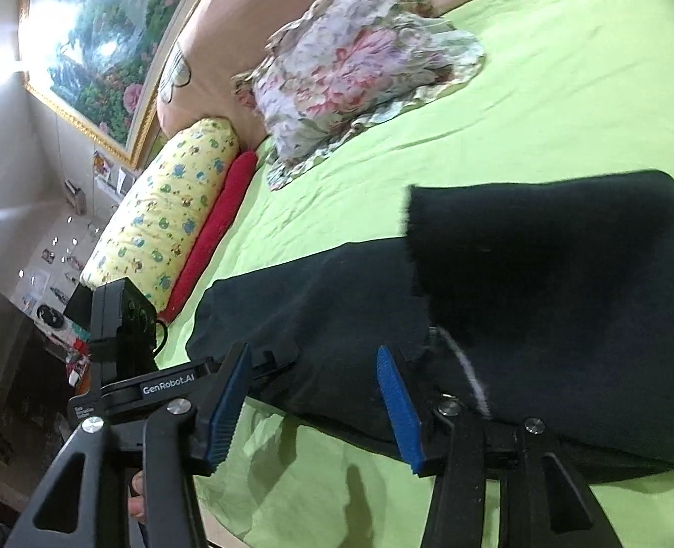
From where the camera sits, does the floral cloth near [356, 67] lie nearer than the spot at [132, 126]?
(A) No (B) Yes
B
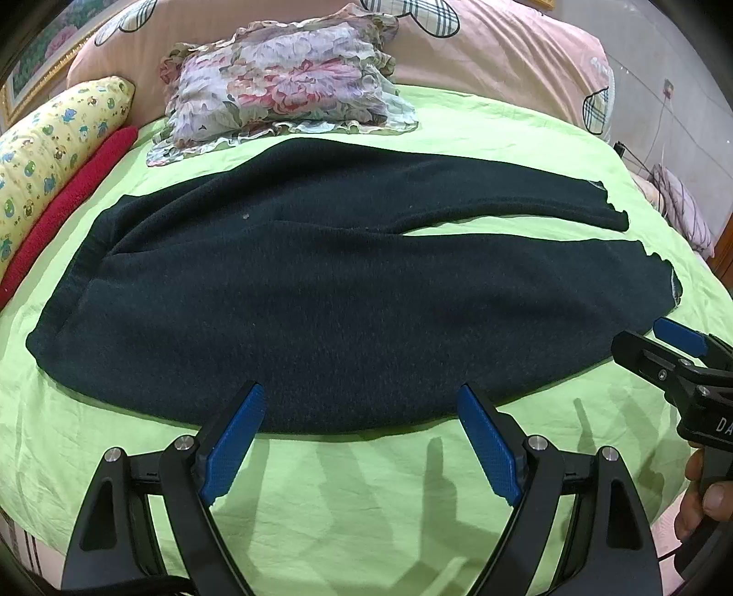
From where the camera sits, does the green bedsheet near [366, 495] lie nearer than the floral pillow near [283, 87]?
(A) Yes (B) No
A
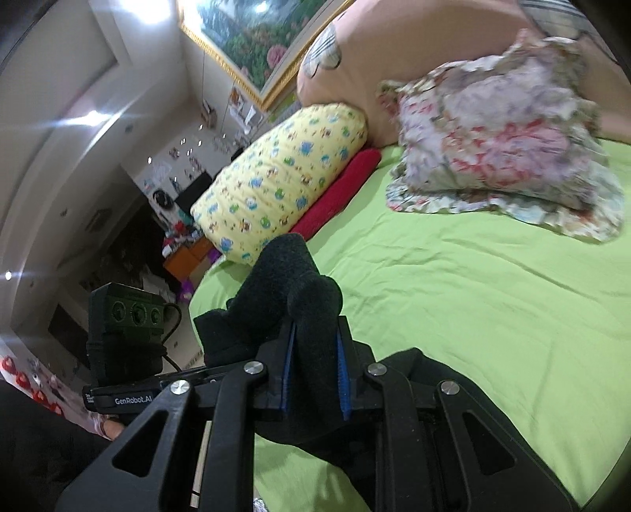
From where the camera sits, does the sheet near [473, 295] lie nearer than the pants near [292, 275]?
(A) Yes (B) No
B
